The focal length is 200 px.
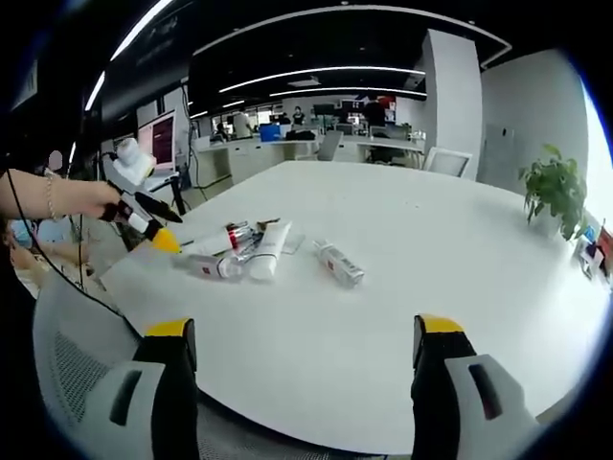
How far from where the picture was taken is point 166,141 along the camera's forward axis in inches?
22.19

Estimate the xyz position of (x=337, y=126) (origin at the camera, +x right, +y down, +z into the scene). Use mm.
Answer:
(709, -2179, 3835)

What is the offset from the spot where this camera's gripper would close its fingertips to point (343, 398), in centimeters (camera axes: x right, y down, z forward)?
(3.0, 12.2, 2.9)

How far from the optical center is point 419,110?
4.85m

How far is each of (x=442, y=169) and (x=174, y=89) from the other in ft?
4.78

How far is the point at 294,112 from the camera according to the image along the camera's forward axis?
5.60m

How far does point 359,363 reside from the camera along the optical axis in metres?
0.19

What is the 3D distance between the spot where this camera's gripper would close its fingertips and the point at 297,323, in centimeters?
14.5

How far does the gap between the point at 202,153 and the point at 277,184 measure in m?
3.21

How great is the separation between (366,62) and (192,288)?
224.65 inches

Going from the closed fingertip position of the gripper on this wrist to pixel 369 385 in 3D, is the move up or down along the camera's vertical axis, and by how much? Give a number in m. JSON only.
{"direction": "down", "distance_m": 0.115}

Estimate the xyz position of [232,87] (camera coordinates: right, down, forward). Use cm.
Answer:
(-202.2, -402.7, 441.0)

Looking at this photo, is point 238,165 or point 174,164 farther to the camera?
point 238,165

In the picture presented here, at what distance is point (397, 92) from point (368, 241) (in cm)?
679.2

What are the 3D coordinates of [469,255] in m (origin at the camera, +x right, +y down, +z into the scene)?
(0.364, 0.055, 0.332)

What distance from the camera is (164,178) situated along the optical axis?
56.7cm

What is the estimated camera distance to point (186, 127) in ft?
11.68

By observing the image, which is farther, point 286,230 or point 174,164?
point 174,164

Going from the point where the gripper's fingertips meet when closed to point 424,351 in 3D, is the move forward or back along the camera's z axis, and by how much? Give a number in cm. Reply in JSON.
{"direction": "back", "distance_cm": 6.0}

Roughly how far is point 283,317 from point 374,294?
0.465 feet

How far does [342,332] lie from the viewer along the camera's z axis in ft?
0.77

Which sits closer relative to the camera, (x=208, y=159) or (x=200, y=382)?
(x=200, y=382)

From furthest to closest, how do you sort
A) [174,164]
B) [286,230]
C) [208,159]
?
[208,159], [174,164], [286,230]

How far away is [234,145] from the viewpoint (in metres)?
2.94

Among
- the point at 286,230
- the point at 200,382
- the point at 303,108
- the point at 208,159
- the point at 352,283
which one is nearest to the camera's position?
the point at 200,382

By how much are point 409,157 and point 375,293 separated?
351.8cm

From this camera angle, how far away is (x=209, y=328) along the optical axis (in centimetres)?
24.3
